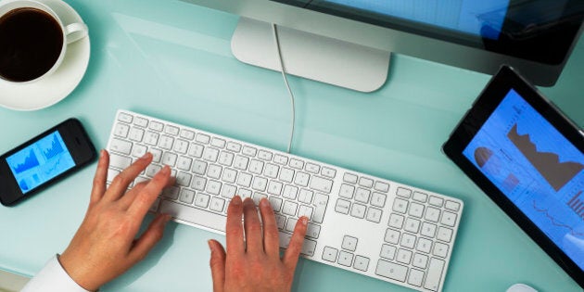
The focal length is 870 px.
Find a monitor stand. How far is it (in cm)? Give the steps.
Pixel: (311, 57)
Opposite edges: (233, 38), (387, 73)
Apparent size = √((387 − 233)² + (73 − 38)²) = 158 px
Actual size ≈ 19.2 cm
Distance from the camera = focal length × actual size / apparent size = 870 × 19.2 / 158 = 105.7 cm
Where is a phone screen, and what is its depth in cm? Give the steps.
Pixel: (40, 161)
Opposite edges: (15, 177), (66, 146)
Apparent size = √((66 − 15)² + (177 − 146)²) = 60 px
Actual size ≈ 7.3 cm
Distance from the camera = focal length × actual size / apparent size = 870 × 7.3 / 60 = 105.8 cm
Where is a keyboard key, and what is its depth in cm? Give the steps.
Pixel: (194, 215)
Opposite edges: (159, 206), (224, 224)
Apparent size = √((224 − 159)² + (224 − 206)²) = 67 px
Actual size ≈ 8.1 cm
Distance from the camera = focal length × actual size / apparent size = 870 × 8.1 / 67 = 105.2 cm
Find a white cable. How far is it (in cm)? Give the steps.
Pixel: (285, 82)
Opposite edges: (274, 23), (289, 152)
Apparent size = √((289 − 274)² + (152 − 23)²) = 130 px
Actual size ≈ 15.6 cm
Distance from the camera = focal length × actual size / apparent size = 870 × 15.6 / 130 = 104.4 cm
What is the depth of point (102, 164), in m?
1.037
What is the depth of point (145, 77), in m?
1.096
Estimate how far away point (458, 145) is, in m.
1.013
